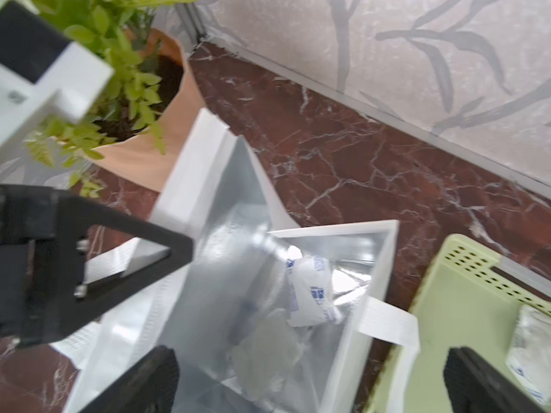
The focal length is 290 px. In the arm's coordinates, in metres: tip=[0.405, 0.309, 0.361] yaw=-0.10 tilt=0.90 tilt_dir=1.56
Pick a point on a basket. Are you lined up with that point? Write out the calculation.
Basket: at (465, 306)
Going straight down, the gripper lands at: (338, 342)
Offset right in the image ≈ 0.184 m
Offset up in the image ≈ 0.046 m
Image right, in the arm's axes = (cos(yaw), sin(yaw)) = (cos(-0.10), sin(-0.10)) = (0.995, -0.100)
Image up, in the arm's axes = (-sin(yaw), cos(yaw)) = (0.100, 0.995)
Move = offset right × image right + offset up × image up = 0.184 × (0.995, -0.100) + 0.046 × (0.100, 0.995) = (0.188, 0.027) m
New position = tip + move = (0.405, 0.309) + (0.188, 0.027) = (0.593, 0.336) m
Distance to move = √(0.188² + 0.027²) = 0.190 m
Lined up (within 0.02 m)? 0.190 ≥ 0.02, so no
